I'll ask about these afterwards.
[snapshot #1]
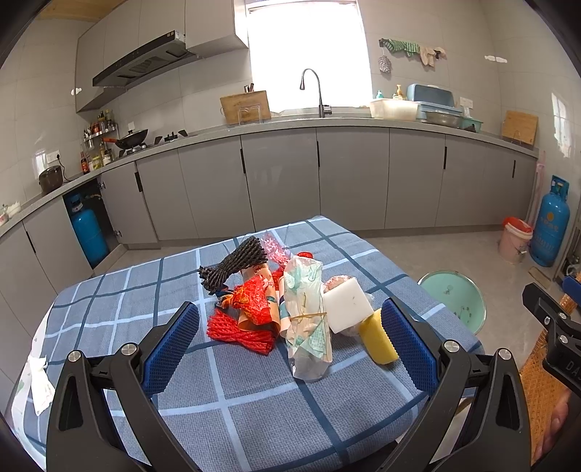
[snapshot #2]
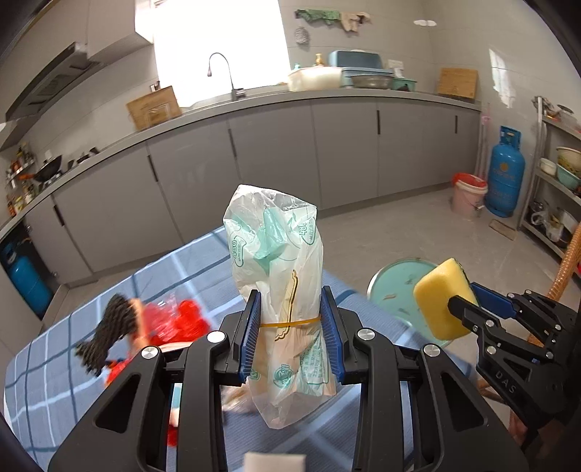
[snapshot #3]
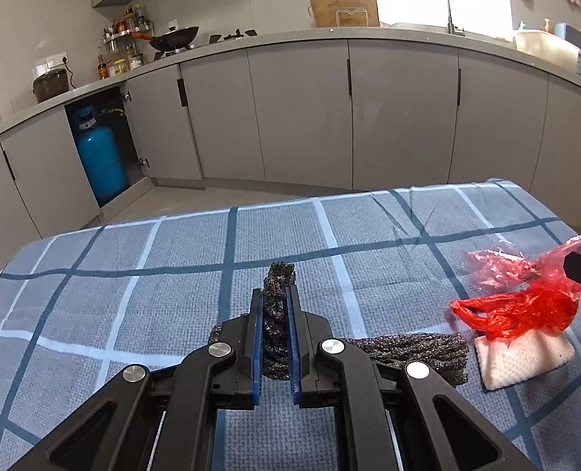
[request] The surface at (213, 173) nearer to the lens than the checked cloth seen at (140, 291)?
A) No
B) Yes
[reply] A
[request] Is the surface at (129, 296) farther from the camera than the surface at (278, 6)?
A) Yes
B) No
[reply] B
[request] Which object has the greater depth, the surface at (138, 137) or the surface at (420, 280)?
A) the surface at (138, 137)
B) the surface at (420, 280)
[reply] A
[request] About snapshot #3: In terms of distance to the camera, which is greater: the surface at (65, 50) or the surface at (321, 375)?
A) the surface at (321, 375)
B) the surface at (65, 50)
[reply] B
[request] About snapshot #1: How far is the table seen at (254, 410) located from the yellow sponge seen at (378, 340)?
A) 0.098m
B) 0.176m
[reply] B
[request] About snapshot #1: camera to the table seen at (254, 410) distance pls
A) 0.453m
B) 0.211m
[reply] B
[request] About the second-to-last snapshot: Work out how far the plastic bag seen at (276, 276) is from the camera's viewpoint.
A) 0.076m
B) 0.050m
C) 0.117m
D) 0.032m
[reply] C
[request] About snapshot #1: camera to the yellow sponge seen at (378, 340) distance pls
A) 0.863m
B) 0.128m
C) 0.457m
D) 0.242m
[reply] D
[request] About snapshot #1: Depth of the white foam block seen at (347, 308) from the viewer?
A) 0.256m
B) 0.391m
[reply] A
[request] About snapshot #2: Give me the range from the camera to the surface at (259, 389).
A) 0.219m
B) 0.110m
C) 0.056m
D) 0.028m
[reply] B
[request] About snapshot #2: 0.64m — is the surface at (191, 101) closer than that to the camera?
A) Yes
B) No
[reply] B
